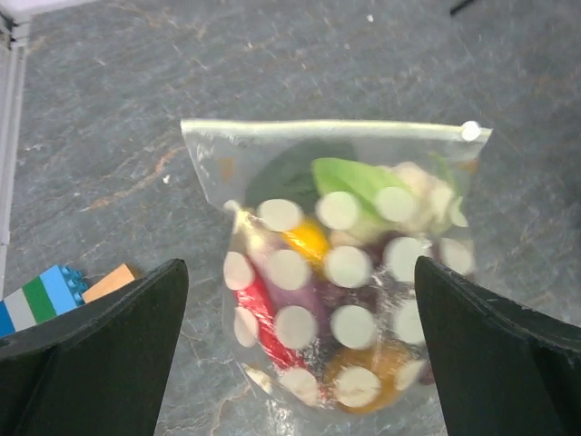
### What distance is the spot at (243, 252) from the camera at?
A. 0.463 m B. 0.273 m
B

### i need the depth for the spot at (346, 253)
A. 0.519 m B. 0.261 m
B

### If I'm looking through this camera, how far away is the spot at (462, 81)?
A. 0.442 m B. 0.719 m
A

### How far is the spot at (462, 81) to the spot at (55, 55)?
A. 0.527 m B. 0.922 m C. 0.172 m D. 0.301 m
A

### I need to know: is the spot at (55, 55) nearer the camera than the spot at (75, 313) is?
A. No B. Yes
A

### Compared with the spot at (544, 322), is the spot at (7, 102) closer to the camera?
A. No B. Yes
A

